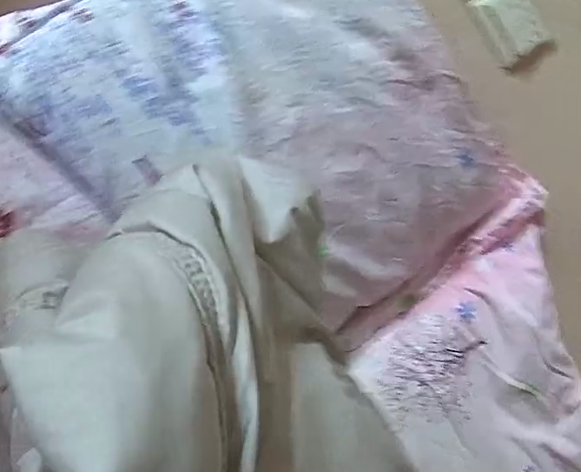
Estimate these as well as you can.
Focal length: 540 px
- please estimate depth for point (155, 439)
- 79 millimetres
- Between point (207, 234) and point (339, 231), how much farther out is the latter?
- 371 millimetres
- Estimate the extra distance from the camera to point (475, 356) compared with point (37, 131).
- 194 millimetres
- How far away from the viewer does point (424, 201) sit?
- 524 millimetres
